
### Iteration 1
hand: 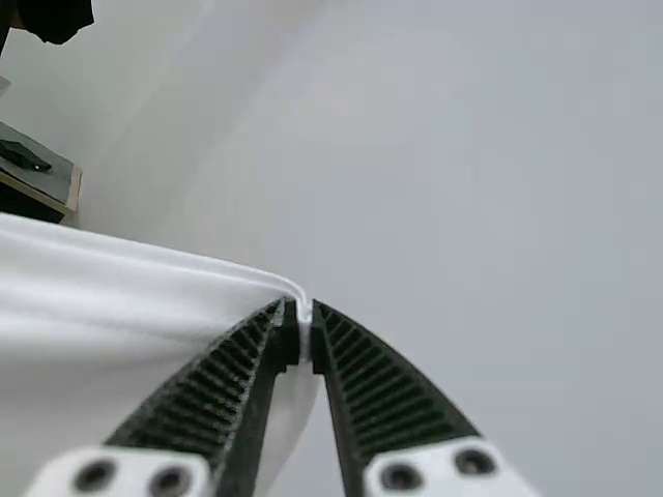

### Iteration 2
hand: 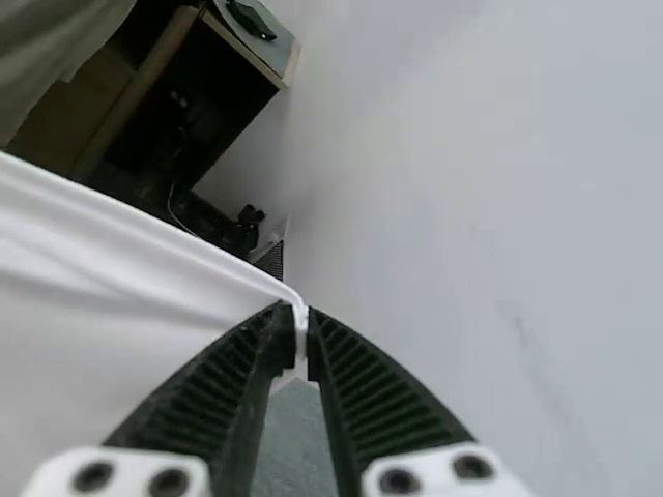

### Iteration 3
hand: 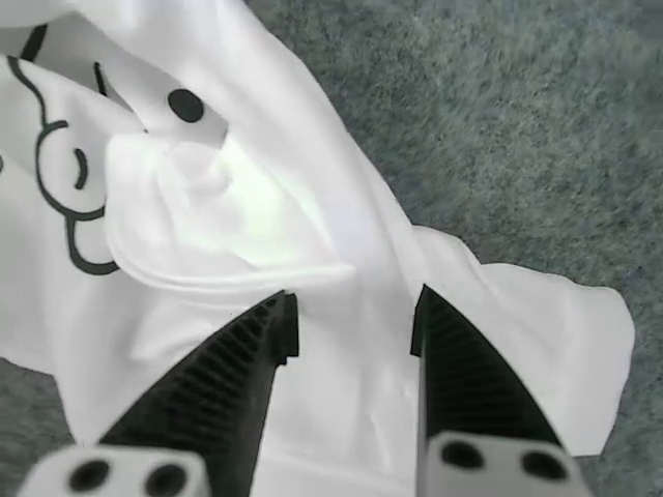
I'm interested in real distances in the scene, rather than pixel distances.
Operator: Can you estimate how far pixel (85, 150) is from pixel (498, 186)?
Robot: 5.4 inches.
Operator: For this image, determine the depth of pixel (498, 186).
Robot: 6.4 inches.
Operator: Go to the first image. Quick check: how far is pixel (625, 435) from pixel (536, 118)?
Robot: 10.6 inches.
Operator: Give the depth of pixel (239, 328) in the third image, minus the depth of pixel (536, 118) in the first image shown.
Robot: -12.4 inches.
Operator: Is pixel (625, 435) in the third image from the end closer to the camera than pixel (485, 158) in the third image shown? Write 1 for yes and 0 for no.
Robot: 0
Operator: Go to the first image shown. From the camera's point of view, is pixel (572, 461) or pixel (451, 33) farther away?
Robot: Pixel (451, 33).
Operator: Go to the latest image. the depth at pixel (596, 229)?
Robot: 6.6 inches.
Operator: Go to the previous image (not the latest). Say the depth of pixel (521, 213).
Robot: 25.4 inches.
